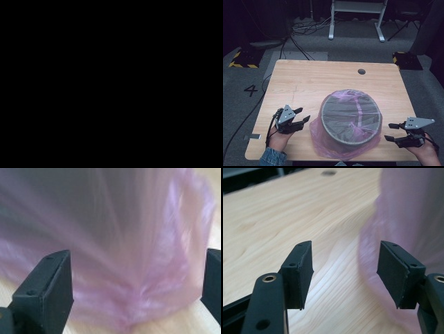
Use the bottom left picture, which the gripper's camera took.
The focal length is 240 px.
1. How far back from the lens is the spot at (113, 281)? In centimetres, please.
19.7 cm
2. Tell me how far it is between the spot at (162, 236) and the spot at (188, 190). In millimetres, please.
71 mm
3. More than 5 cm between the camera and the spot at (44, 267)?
Yes
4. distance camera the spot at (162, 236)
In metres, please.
0.222 m
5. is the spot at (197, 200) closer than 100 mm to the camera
No
